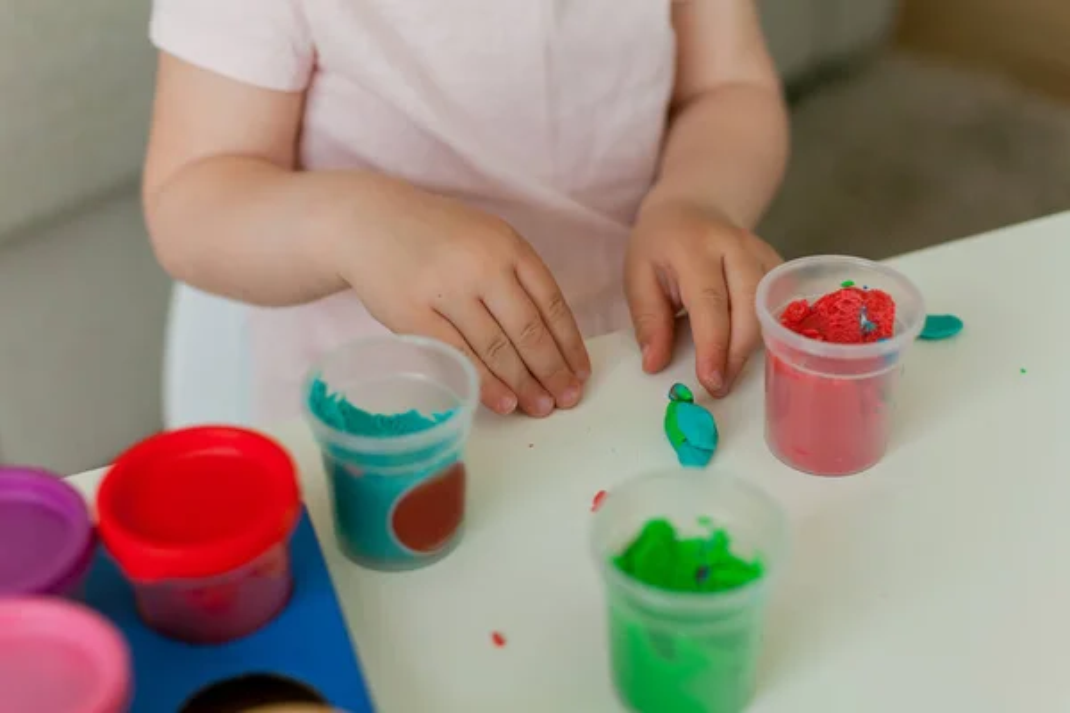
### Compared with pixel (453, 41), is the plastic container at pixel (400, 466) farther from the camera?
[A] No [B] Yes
[A] No

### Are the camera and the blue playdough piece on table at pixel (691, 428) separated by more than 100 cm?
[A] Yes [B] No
[B] No

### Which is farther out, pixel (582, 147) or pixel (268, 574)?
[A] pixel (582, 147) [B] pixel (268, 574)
[A] pixel (582, 147)

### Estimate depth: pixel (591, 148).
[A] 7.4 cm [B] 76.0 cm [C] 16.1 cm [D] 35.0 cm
[B] 76.0 cm

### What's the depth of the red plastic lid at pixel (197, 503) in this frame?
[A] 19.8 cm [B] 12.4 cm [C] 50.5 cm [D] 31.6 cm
[C] 50.5 cm

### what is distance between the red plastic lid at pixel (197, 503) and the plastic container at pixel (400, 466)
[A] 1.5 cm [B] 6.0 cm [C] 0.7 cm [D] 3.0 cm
[B] 6.0 cm

